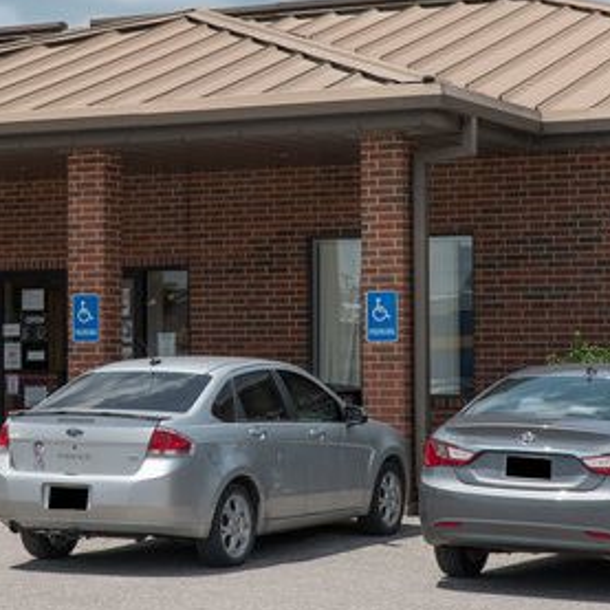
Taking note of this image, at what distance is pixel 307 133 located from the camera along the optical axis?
17.3 meters

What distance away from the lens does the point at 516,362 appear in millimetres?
19557

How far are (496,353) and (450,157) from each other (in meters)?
2.92

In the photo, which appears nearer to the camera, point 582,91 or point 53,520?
point 53,520

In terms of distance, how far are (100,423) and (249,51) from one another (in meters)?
7.11

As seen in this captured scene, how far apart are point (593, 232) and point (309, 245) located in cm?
318

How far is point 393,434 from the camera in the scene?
15967mm

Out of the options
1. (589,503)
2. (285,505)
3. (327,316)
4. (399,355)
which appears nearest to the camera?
(589,503)

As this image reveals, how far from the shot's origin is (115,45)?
21.3m

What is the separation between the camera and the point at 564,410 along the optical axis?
12.7 meters

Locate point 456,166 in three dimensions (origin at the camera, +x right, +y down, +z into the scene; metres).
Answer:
(1.52, -1.39, 19.89)

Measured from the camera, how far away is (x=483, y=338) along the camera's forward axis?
64.6ft

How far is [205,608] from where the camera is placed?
11576 mm

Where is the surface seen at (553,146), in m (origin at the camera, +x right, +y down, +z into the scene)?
(2.37, -1.52, 19.01)

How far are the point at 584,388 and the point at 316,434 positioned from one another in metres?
2.37

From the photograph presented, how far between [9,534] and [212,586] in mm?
3751

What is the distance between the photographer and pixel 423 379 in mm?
17473

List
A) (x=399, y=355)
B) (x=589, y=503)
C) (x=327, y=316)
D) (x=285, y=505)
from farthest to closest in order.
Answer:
(x=327, y=316) > (x=399, y=355) > (x=285, y=505) > (x=589, y=503)

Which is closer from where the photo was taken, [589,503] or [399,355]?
[589,503]

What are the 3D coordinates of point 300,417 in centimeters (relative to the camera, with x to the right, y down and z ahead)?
(-3, 82, 1458)

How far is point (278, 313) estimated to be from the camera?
68.5ft

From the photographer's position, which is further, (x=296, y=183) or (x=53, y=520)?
(x=296, y=183)

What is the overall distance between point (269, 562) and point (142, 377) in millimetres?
1580
